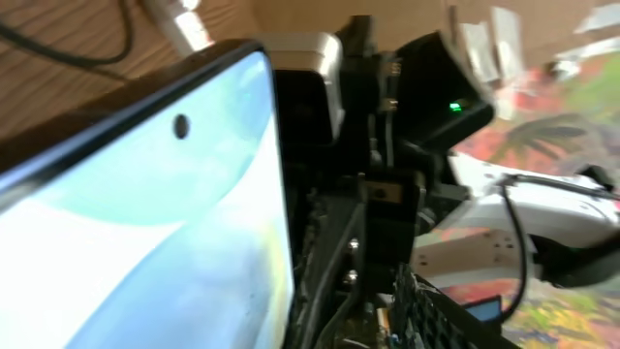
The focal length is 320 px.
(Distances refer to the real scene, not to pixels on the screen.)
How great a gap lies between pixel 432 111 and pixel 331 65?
0.099 meters

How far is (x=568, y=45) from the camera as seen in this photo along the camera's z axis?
2.466 feet

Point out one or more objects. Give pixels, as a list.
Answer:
- screen [145, 213]

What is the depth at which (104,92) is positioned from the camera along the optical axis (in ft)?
0.930

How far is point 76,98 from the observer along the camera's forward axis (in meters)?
0.255

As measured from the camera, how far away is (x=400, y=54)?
0.194 meters

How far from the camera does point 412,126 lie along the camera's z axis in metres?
0.197

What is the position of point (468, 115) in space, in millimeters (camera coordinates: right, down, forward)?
(98, -37, 194)

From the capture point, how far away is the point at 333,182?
154mm

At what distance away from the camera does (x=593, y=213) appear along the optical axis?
292 mm

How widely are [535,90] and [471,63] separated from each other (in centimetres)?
22.3

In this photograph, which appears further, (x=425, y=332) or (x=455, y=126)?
(x=455, y=126)

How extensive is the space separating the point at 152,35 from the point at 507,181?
41.1 centimetres

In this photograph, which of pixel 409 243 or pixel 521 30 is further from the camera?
pixel 521 30

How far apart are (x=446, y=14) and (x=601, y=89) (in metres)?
0.506

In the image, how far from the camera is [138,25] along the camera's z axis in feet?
1.140

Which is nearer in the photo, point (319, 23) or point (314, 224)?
point (314, 224)

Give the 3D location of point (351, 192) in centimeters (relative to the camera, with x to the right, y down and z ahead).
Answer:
(1.8, 0.8, 14.4)
